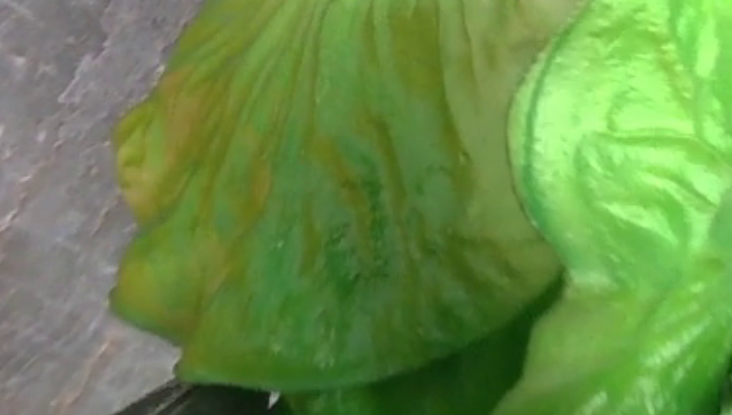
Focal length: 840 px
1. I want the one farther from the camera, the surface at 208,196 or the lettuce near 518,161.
The surface at 208,196
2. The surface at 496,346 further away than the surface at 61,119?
Nope
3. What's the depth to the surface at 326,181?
Around 0.111 metres
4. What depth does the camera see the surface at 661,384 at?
Around 0.097 metres
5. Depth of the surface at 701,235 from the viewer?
Around 0.097 metres
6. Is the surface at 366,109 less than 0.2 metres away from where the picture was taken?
Yep
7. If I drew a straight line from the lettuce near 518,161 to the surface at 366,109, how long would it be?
Around 0.025 metres
